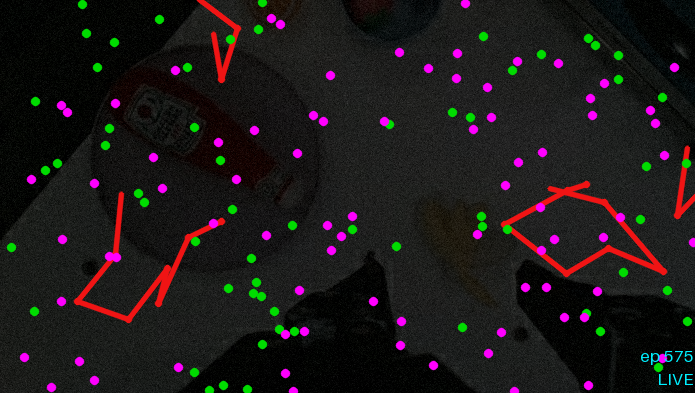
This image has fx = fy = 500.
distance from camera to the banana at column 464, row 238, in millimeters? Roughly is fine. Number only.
564
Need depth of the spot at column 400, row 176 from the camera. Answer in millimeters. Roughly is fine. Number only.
580
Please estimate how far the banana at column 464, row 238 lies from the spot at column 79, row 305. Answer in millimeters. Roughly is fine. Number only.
437
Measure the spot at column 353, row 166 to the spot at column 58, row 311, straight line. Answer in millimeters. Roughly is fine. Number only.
369
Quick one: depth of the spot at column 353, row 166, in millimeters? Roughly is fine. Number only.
577
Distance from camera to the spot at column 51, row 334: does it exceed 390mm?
yes
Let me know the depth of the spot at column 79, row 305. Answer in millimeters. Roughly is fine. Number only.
568
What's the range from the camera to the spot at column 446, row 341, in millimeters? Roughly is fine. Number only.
580
